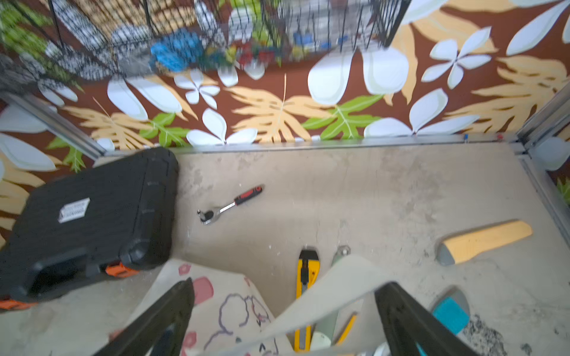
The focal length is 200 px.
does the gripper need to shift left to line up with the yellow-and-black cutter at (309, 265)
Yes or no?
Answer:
no
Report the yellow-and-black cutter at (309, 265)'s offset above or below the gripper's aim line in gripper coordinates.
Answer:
202 mm down
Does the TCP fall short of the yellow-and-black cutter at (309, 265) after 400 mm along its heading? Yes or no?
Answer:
no
